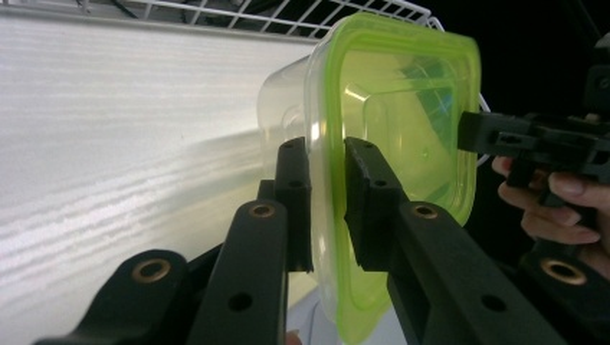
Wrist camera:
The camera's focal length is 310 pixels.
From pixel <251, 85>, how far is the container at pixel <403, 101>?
92 millimetres
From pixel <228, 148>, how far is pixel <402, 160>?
105 millimetres
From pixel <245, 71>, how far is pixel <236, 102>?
24 millimetres
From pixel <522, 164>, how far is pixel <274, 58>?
188 millimetres
